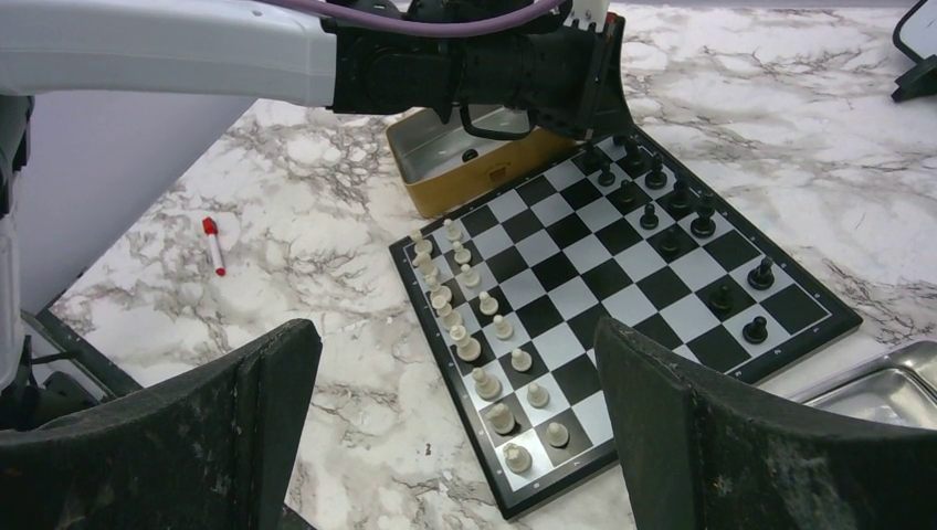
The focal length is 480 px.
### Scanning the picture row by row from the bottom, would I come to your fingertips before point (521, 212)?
yes

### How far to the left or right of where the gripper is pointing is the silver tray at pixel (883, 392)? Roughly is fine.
28 cm right

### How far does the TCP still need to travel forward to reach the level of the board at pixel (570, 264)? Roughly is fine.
19 cm

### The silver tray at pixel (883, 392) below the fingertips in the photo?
yes

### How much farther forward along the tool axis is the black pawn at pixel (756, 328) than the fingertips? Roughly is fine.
10 cm

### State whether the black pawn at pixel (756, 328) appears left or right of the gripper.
right

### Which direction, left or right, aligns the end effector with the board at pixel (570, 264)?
right

